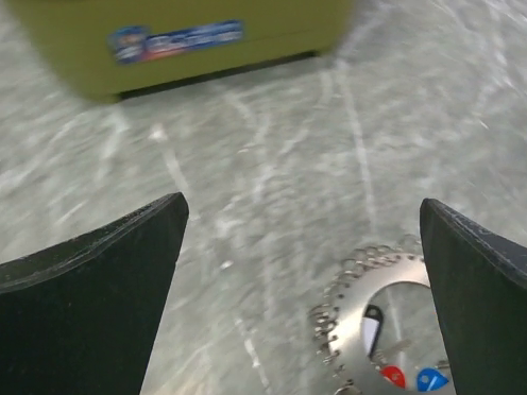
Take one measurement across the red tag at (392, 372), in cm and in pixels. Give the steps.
True span ≈ 1.9 cm
Edges: (385, 367), (405, 383)
Apparent span = √((405 - 385)² + (383 - 367)²) = 26 px
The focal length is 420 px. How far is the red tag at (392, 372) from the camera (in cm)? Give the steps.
Distance from the camera = focal length × true span / apparent span = 420 × 1.9 / 26 = 30.7 cm
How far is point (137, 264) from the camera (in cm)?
11.0
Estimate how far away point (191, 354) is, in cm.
32.2
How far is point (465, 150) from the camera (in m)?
0.47
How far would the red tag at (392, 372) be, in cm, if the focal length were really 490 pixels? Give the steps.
Distance from the camera = focal length × true span / apparent span = 490 × 1.9 / 26 = 35.8 cm
